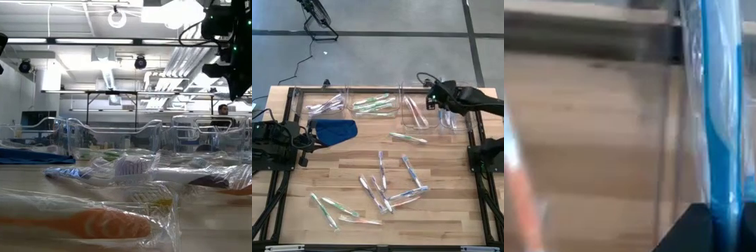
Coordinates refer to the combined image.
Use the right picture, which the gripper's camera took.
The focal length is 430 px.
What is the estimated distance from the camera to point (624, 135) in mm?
288

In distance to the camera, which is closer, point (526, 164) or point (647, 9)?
point (526, 164)

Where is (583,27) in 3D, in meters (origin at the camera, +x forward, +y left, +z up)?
(0.306, 0.030, 0.067)

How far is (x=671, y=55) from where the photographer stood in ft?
0.997

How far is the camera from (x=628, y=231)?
0.874ft

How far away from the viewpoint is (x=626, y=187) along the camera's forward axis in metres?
0.276

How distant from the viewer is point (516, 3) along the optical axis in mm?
310

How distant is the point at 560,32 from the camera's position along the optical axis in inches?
12.04

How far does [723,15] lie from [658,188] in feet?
0.601

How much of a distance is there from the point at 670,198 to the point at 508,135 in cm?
11.1

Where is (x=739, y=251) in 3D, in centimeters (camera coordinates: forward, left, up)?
(9.3, -2.4, -2.8)

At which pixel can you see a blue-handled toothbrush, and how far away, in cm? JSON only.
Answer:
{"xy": [718, 104], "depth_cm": 10.1}

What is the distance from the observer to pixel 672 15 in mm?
305

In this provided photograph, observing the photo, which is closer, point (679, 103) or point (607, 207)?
point (607, 207)

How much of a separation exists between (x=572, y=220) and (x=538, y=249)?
2.6 centimetres

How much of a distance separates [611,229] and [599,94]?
0.300 feet

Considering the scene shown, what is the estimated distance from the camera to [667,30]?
0.301 metres
